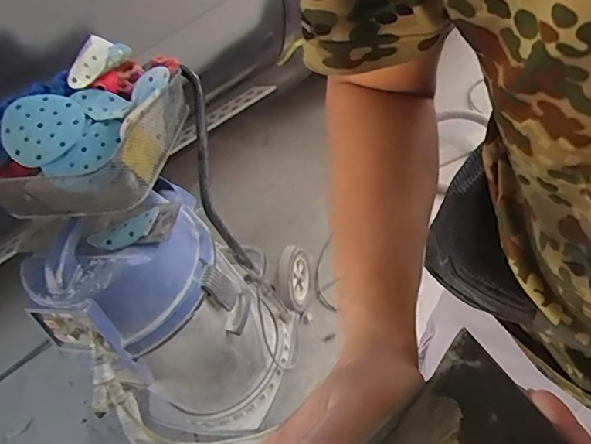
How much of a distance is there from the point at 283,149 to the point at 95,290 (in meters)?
1.08

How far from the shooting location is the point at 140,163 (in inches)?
34.78

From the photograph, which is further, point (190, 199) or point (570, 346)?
point (190, 199)

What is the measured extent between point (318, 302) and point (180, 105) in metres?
0.73

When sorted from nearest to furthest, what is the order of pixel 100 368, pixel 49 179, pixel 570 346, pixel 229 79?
pixel 570 346
pixel 49 179
pixel 100 368
pixel 229 79

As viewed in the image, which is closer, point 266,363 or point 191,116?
point 191,116

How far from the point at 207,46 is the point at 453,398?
1.42 m

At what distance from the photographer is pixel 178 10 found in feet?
4.58

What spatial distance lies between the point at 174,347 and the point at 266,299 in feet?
1.16

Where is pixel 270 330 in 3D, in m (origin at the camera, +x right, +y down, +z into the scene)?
(-0.065, 0.285, 1.316)

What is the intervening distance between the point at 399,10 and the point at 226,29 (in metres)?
1.30

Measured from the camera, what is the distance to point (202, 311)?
3.378 feet

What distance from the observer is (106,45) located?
987 mm

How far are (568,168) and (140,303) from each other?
2.646 ft

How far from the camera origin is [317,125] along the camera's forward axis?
1878mm

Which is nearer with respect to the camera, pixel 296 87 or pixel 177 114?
pixel 177 114

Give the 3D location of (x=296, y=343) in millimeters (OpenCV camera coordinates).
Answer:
(2, 330, 1359)

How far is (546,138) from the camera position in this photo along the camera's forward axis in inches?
11.35

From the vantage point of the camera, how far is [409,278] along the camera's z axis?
1.038 ft

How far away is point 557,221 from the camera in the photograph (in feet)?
1.13

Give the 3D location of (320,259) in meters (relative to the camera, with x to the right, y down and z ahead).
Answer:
(0.080, 0.118, 1.576)

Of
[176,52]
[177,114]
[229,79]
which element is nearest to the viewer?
[177,114]

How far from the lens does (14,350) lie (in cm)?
176.8
